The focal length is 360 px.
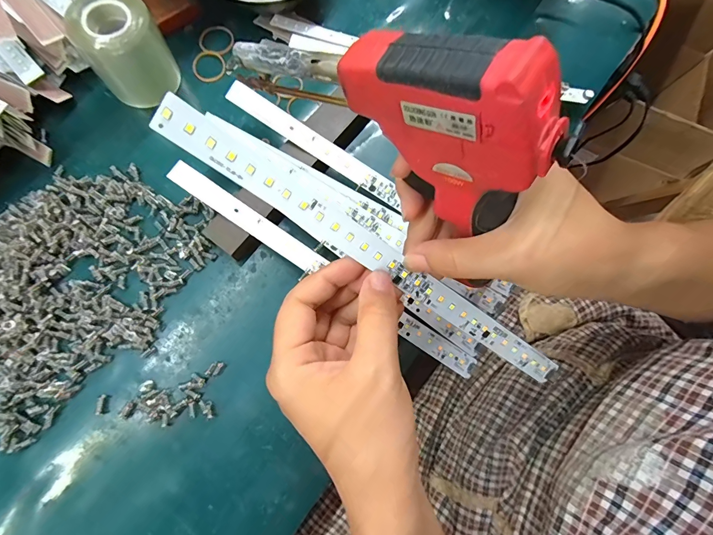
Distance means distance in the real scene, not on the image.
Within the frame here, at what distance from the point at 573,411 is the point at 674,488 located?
11.3 centimetres

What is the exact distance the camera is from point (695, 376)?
0.698ft

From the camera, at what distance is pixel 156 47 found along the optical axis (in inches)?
11.88

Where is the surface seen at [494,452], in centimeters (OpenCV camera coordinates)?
(11.2, 14.9, 29.1)

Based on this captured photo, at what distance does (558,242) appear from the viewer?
16.4cm

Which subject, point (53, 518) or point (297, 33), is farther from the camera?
point (297, 33)

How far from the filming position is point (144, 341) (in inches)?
10.92

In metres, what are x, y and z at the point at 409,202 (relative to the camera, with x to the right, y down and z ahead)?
(0.030, -0.037, 0.203)

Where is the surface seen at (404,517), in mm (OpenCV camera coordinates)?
(22, 115, 166)

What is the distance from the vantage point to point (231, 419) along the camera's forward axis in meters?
0.27

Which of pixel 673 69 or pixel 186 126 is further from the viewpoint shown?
pixel 673 69

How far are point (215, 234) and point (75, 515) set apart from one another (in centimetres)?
21.8

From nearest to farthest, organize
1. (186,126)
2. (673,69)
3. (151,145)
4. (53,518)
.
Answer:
(186,126) < (53,518) < (151,145) < (673,69)

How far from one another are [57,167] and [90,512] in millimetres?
273

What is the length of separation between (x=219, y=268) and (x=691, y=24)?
1.17 meters

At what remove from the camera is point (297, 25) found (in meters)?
0.35

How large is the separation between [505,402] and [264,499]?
0.21 metres

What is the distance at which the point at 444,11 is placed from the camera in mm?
371

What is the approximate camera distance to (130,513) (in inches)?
10.07

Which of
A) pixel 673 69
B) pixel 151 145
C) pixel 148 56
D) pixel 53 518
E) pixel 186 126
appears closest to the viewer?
pixel 186 126

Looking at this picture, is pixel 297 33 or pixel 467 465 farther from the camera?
pixel 297 33

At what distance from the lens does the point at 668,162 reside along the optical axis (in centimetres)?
74.8

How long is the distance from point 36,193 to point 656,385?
0.47 meters
